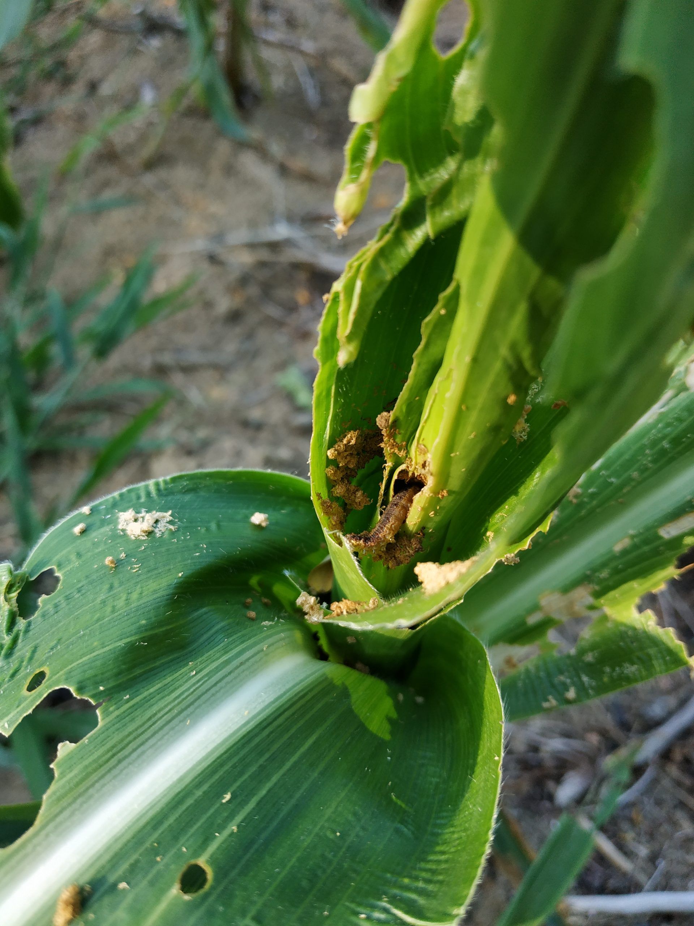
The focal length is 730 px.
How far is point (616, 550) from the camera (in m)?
0.258
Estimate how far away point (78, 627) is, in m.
0.208
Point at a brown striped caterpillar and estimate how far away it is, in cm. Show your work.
Location: (386, 522)
Edges: (356, 549), (420, 486)
Size in pixels = √((420 - 356)² + (549 - 486)²) = 90 px
Real size ≈ 2.4 cm
Distance from the camera = focal length · real size / size in pixels = 730 · 2.4 / 90 = 19.5 cm
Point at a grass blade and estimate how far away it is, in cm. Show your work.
Location: (118, 447)
Edges: (69, 506), (167, 394)
Size in pixels = √((167 - 69)² + (506 - 394)²) = 149 px
Real size ≈ 8.3 cm
Distance from the camera = focal length · real size / size in pixels = 730 · 8.3 / 149 = 40.7 cm
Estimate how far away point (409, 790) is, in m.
0.199
